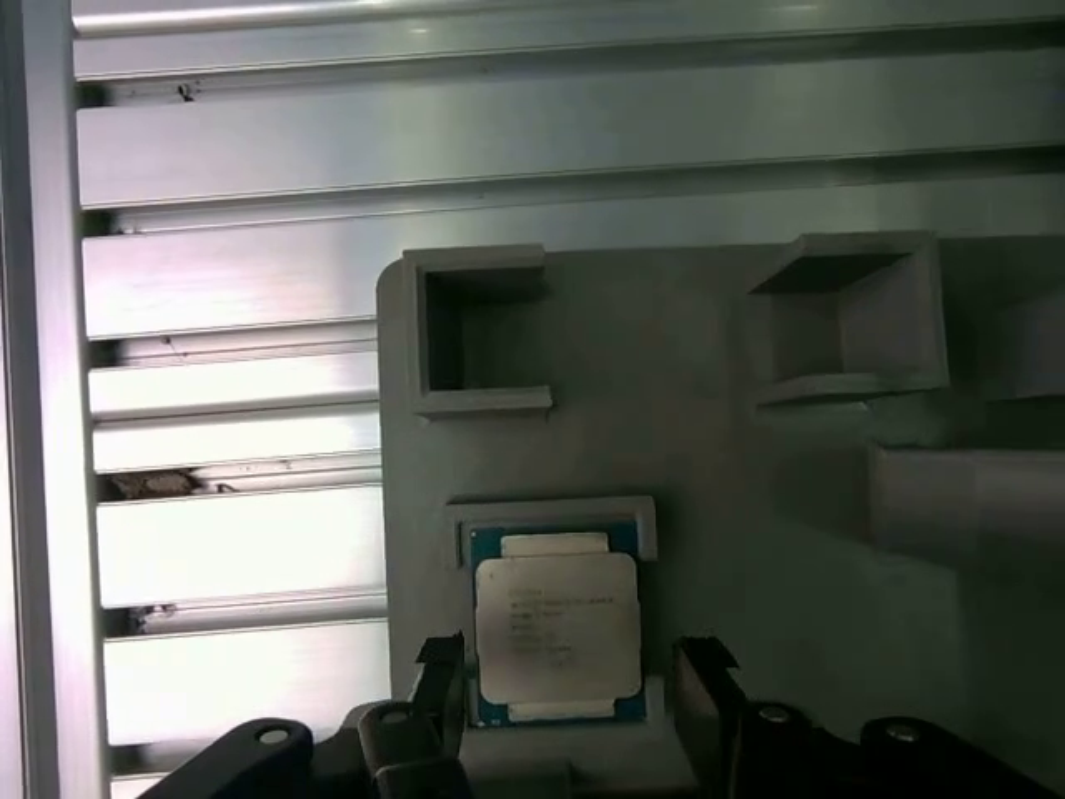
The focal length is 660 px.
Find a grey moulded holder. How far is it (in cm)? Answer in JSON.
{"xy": [856, 303], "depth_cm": 18.2}
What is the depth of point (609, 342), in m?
0.19
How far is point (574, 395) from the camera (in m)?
0.19
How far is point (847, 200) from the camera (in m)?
0.20
